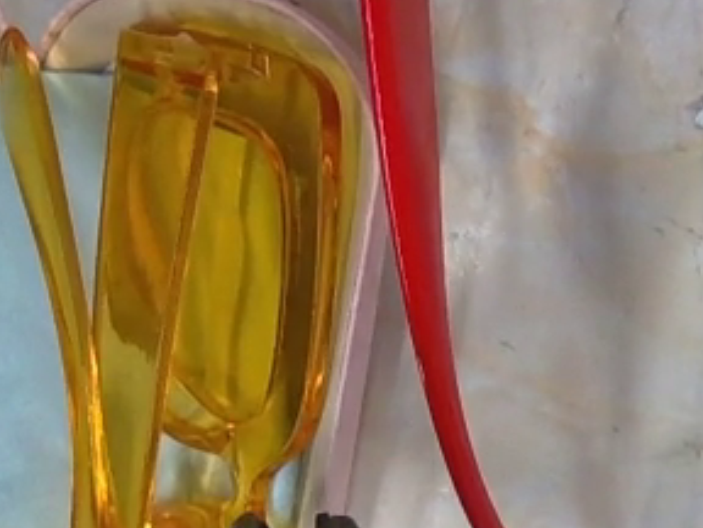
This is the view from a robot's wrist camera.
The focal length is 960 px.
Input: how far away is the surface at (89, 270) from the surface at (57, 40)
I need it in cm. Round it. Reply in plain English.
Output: approx 4cm
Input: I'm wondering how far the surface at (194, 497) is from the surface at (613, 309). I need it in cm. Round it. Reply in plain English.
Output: Best guess: 7cm.
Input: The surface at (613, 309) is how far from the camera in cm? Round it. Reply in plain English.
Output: 15cm from the camera.
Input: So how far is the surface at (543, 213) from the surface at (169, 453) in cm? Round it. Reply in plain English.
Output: It's about 7cm.
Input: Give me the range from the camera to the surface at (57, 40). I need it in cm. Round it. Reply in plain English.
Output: 15cm.
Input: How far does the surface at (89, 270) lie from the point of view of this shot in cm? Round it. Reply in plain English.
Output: It's roughly 14cm from the lens.
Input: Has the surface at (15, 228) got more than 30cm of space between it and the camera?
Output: no
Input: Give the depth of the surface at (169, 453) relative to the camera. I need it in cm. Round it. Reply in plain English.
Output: About 16cm.
